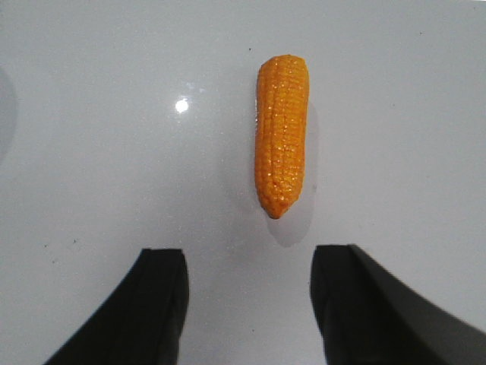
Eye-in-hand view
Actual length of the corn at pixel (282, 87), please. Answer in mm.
around 131 mm
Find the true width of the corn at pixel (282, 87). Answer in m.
The corn at pixel (282, 87): about 0.037 m.
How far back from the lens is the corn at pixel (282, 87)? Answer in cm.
29.1 cm.
